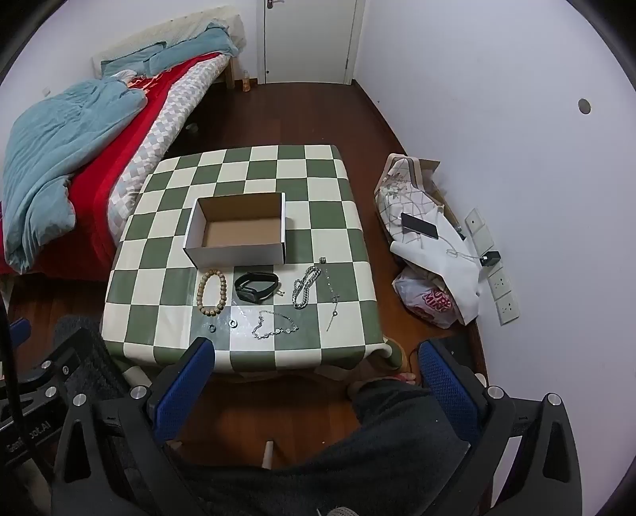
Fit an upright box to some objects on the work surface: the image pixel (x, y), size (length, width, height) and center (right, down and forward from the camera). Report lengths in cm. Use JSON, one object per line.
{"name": "black smart wristband", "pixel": [245, 293], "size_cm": [7.7, 5.1, 3.3], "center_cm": [-11.0, 5.0, 41.7]}
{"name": "open cardboard box", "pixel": [246, 229], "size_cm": [19.0, 14.0, 6.8], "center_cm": [-15.8, -5.4, 45.3]}

